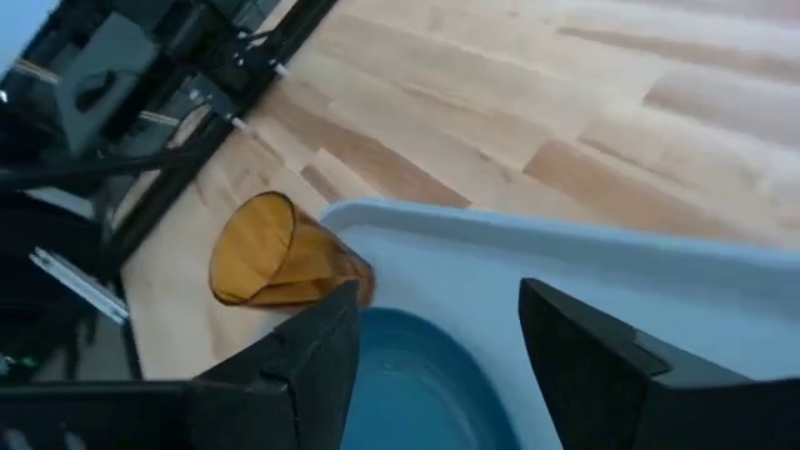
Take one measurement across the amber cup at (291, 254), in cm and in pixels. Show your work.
Real size ≈ 7.5 cm
Endpoints: (291, 200), (291, 305)
Apparent size = 305 − 200 = 105 px
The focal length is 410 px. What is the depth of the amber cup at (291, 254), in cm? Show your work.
Distance = focal length × real size / apparent size = 410 × 7.5 / 105 = 29.3 cm
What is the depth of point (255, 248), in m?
0.32
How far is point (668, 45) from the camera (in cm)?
31.8
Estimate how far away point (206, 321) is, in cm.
47.9
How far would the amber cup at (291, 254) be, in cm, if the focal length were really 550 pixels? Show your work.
Distance = focal length × real size / apparent size = 550 × 7.5 / 105 = 39.3 cm
